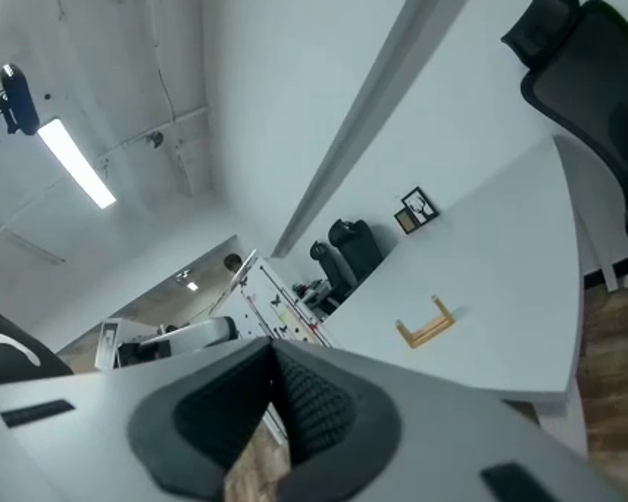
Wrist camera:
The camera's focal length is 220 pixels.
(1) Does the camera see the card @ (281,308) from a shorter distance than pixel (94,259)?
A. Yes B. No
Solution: A
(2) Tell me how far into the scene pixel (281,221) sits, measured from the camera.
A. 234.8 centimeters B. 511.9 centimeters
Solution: A
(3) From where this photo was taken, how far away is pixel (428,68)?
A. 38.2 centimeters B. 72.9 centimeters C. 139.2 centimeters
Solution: B
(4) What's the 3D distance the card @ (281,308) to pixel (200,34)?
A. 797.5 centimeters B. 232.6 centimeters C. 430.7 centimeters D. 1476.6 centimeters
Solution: B
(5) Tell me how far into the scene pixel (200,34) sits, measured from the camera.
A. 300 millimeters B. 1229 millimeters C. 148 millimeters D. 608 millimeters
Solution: B
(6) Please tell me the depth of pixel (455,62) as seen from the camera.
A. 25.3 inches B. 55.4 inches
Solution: A
